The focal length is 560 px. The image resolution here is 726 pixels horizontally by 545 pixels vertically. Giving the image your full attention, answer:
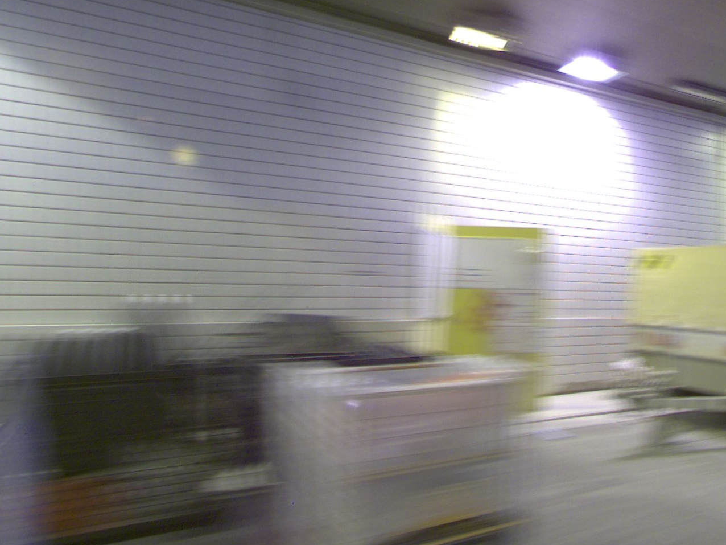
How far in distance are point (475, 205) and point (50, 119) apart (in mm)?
4563

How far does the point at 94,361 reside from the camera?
3314mm

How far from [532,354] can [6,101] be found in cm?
580

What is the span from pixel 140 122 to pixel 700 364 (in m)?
6.17

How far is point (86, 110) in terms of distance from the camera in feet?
18.4

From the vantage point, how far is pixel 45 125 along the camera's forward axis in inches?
216

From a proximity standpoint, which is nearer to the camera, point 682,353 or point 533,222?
point 682,353

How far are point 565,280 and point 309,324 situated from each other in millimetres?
3919

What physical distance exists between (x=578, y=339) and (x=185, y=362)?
5.87 meters

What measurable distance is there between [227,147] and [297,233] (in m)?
1.10

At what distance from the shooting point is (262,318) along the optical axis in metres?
6.03

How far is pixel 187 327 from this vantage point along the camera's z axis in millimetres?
5778

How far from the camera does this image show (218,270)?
6.01 meters

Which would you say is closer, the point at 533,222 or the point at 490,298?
the point at 490,298

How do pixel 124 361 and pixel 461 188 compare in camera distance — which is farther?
pixel 461 188

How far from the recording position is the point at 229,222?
6020mm

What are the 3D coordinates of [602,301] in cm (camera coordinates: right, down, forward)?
(356, 41, 795)

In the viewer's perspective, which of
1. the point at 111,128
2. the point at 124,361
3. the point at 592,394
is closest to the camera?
the point at 124,361

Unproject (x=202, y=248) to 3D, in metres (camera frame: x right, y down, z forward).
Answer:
(-1.59, -0.23, 5.94)

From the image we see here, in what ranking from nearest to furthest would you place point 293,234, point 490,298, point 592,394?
point 293,234 → point 490,298 → point 592,394

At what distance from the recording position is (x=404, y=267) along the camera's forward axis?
683cm

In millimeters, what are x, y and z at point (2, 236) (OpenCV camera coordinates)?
(-3096, -295, 5339)

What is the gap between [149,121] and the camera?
19.0 ft
